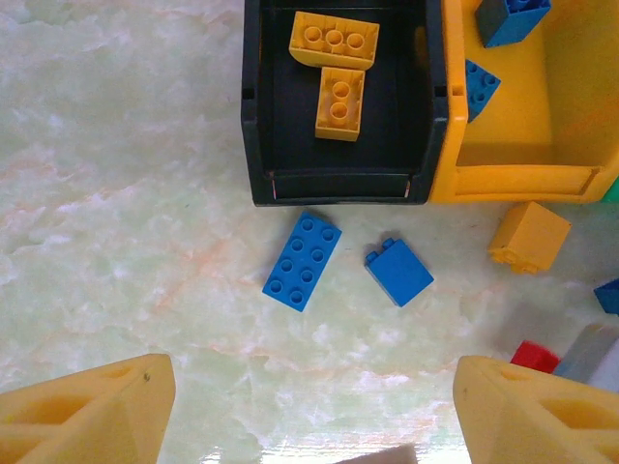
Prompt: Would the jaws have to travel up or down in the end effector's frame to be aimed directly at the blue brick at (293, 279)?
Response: down

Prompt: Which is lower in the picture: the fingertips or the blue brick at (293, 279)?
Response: the fingertips

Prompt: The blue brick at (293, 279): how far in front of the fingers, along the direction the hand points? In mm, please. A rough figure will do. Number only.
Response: 147

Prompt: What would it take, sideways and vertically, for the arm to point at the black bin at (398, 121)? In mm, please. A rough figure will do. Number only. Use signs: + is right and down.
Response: [63, -4]

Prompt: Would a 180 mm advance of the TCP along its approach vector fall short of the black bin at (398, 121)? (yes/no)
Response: yes

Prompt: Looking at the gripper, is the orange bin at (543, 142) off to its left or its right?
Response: right

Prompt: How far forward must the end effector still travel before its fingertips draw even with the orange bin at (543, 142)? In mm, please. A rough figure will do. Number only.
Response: 227

